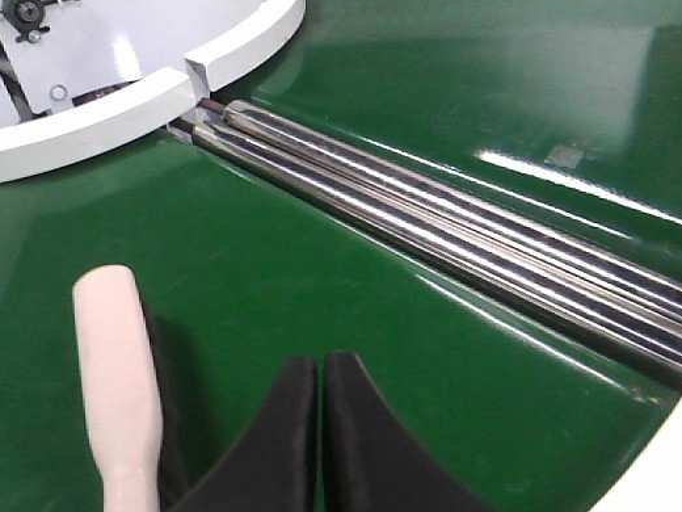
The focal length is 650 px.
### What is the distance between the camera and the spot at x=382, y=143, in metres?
About 0.59 m

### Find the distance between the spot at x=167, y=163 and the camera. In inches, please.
About 23 in

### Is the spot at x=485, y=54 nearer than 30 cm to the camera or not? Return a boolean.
False

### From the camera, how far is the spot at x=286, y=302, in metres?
About 0.45 m

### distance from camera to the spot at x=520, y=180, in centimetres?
About 53 cm

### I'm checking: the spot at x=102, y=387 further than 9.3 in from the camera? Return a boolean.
True

